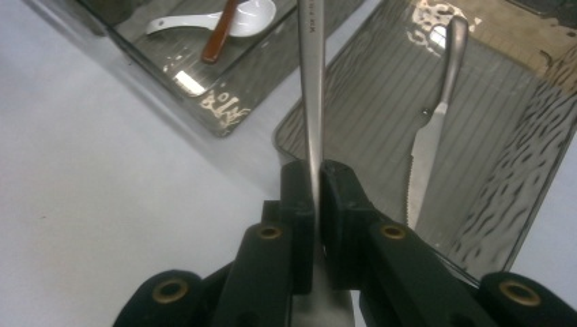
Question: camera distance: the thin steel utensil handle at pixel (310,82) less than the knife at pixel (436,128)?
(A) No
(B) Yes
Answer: (B) Yes

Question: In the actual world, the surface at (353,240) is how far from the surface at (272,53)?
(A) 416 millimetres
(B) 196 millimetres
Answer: (B) 196 millimetres

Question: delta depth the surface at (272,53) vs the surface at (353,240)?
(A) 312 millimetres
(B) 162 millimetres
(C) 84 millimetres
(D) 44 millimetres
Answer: (B) 162 millimetres

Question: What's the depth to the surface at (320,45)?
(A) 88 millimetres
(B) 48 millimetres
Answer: (A) 88 millimetres

